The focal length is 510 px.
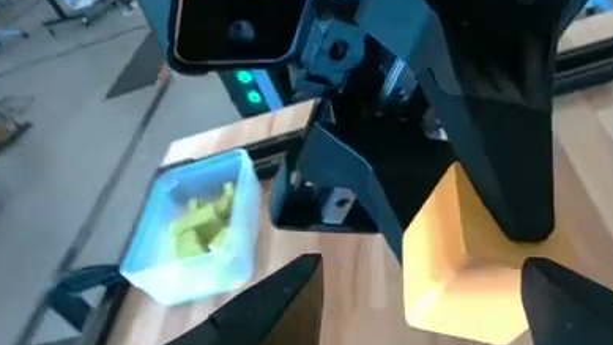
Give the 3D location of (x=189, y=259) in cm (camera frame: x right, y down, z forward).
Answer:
(-11.7, 9.0, 54.7)

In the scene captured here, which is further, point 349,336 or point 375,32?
point 349,336

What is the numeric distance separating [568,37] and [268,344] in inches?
30.07

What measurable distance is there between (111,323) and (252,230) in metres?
0.188

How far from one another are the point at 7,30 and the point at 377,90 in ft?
21.441

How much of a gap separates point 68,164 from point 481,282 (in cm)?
350.9

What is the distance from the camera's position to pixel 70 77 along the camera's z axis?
15.098ft

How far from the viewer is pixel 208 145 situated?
2.829 feet

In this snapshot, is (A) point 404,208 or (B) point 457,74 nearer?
(B) point 457,74

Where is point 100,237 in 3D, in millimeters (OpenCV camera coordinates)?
(-939, 302, 2523)

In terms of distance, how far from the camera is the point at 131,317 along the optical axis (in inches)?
24.06

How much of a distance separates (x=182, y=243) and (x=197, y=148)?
0.249 metres

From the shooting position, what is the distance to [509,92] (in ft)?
0.393

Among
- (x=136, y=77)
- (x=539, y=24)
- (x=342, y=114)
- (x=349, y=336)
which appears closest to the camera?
(x=539, y=24)

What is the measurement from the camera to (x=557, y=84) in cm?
60.1

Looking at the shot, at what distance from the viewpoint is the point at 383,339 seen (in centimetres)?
44.7

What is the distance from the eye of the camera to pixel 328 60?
0.521 feet

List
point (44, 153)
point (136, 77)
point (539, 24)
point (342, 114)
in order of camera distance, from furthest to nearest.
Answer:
1. point (136, 77)
2. point (44, 153)
3. point (342, 114)
4. point (539, 24)

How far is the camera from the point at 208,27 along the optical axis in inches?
5.85

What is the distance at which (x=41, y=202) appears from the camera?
3045mm

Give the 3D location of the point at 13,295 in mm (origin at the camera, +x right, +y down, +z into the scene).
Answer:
(-1268, 543, 2433)

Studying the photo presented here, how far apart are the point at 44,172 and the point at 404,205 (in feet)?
11.638

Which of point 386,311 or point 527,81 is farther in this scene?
point 386,311
